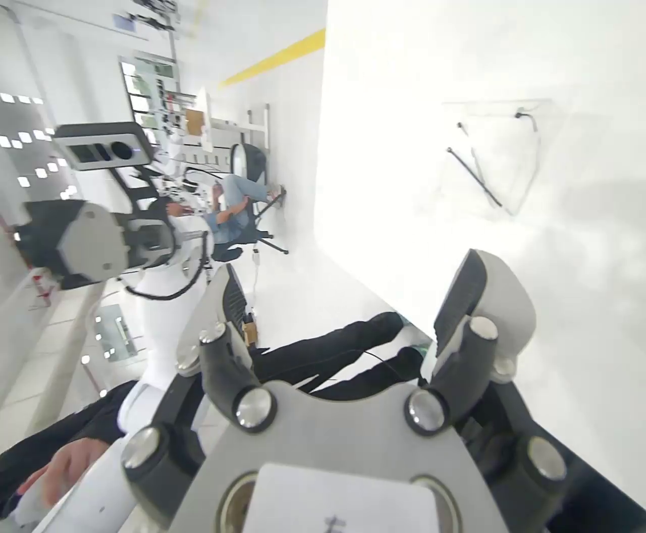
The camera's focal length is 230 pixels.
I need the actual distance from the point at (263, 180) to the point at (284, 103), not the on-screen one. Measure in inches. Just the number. 37.3
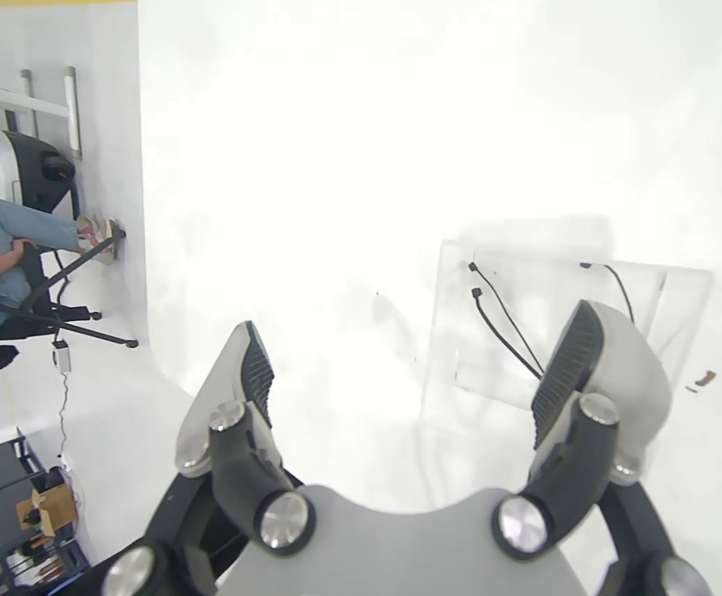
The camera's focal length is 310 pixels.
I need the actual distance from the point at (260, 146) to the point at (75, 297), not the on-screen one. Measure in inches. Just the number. 121.6
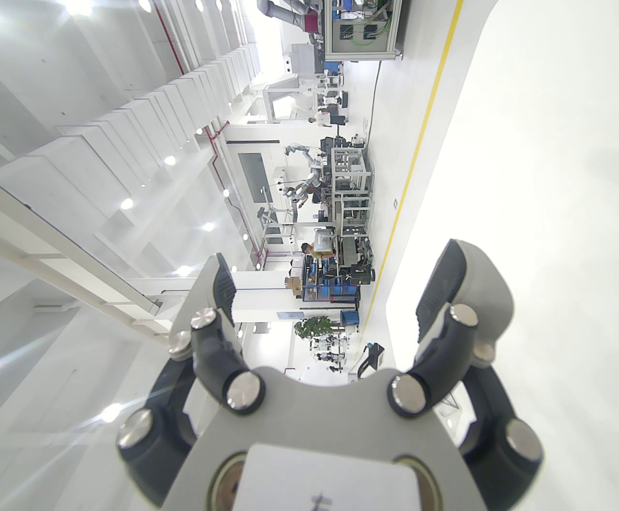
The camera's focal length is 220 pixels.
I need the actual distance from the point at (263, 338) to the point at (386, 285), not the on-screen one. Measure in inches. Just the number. 215.7
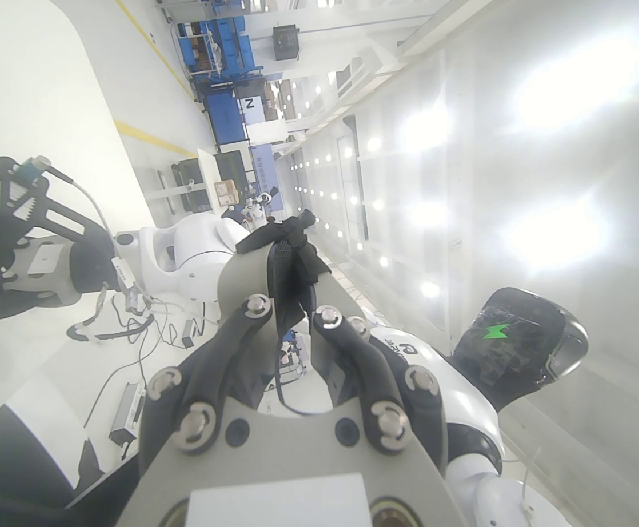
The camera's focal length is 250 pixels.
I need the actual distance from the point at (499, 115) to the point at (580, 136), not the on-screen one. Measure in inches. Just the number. 41.1
